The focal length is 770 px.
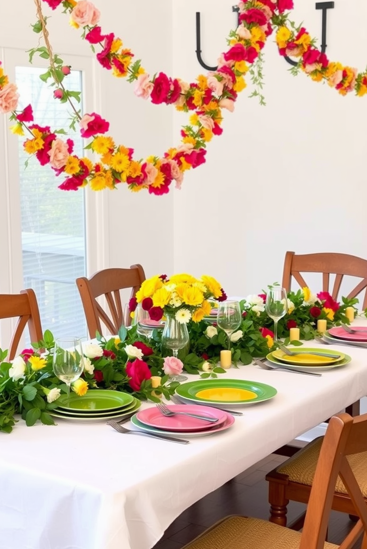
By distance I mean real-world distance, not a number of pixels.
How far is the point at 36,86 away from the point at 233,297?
1.46 meters

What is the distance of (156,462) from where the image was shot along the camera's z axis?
160 cm

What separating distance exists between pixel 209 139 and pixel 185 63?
215 cm

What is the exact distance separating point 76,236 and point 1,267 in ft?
1.90

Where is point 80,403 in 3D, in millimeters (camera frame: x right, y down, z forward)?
(-256, 322, 1931)

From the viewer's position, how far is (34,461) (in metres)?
1.60

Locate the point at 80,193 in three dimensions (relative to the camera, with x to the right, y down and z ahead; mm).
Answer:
(-565, -442, 4233)

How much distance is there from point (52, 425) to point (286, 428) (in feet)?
1.91

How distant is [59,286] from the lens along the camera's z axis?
413 centimetres

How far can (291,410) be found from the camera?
198cm

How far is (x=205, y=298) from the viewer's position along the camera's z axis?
230cm

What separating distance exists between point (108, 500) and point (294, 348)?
48.0 inches

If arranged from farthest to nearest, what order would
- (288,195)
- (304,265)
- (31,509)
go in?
1. (288,195)
2. (304,265)
3. (31,509)

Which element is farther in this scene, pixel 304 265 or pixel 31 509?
pixel 304 265

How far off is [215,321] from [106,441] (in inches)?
42.1

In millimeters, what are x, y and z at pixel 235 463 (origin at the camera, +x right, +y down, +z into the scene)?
(118, 431, 1756)

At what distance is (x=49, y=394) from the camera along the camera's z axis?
186 cm

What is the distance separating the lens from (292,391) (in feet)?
6.98

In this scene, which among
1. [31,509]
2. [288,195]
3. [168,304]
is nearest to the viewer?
[31,509]

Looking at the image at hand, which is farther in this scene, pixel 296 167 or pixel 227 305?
pixel 296 167

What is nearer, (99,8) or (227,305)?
(227,305)

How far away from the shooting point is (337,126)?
4.06 metres

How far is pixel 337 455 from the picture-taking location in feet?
4.48
